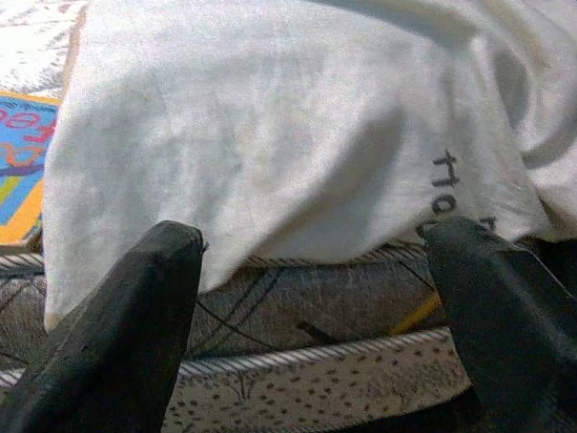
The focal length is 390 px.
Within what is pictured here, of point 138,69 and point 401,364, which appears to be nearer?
point 138,69

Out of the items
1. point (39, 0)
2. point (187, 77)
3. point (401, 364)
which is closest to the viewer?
point (187, 77)

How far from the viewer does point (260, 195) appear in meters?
0.187

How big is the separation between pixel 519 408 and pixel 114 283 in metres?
0.073

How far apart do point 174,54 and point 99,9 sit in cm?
5.6

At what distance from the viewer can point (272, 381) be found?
0.282 metres

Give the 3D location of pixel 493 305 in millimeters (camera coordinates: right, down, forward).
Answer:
(38, 17, 72)

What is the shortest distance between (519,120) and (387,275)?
0.116 meters

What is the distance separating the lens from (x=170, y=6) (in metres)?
0.197

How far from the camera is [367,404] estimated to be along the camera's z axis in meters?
0.341

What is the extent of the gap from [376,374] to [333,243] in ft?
0.519

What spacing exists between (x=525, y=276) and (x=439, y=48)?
163mm

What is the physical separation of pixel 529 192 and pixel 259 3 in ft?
0.583

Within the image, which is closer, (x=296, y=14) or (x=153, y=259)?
(x=153, y=259)

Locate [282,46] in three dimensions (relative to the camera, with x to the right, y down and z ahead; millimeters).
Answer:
(-3, -84, 191)

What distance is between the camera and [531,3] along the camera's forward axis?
8.69 inches

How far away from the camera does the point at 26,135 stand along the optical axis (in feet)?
1.024

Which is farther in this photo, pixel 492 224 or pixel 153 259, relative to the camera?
pixel 492 224

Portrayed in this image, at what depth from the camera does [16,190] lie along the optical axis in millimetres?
259

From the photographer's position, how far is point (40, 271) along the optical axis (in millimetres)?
220

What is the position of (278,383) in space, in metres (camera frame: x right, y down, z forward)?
(-0.007, 0.122, 0.286)

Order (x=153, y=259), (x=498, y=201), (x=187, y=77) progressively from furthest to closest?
(x=498, y=201) > (x=187, y=77) > (x=153, y=259)

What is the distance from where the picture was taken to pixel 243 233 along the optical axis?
0.189 m
